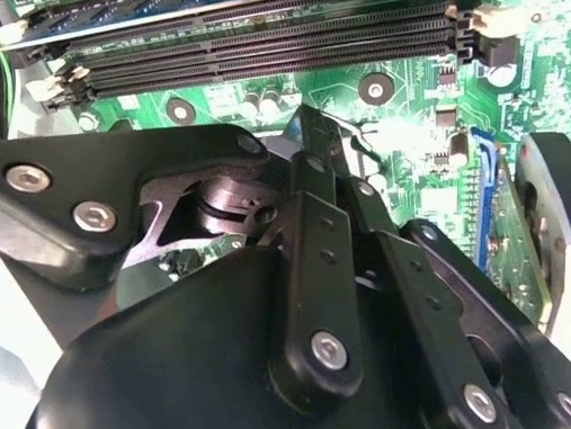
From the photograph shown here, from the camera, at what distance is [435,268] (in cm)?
11.5

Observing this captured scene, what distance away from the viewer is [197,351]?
6.8 centimetres

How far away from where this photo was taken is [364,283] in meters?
0.099

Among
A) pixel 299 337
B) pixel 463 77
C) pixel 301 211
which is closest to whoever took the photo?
pixel 299 337

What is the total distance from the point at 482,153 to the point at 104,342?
0.423 ft

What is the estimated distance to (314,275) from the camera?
0.083m

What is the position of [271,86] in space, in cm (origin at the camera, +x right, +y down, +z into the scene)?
(-0.5, -4.6, 15.8)

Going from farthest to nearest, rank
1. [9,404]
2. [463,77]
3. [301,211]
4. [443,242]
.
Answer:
[9,404] > [463,77] > [443,242] > [301,211]

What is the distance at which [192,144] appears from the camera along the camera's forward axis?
0.341ft

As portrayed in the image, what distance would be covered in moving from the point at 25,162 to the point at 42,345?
31 millimetres

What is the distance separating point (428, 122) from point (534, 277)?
67mm

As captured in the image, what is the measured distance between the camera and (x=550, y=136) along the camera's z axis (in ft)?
0.397

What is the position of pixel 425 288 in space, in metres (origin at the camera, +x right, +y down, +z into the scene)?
(0.029, 0.015, 0.092)

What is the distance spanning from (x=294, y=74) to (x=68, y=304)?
0.109m

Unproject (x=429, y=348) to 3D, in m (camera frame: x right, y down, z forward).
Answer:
(0.025, 0.023, 0.078)

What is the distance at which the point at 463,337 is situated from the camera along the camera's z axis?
0.276ft

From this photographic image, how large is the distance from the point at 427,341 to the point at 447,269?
3.8cm

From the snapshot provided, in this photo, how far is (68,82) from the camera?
15.9 centimetres

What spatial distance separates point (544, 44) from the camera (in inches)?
5.17

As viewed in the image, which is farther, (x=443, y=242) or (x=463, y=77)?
(x=463, y=77)

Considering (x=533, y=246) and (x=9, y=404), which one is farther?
(x=9, y=404)

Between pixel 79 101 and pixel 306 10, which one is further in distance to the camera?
pixel 79 101

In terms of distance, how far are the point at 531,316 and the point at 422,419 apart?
0.057 meters
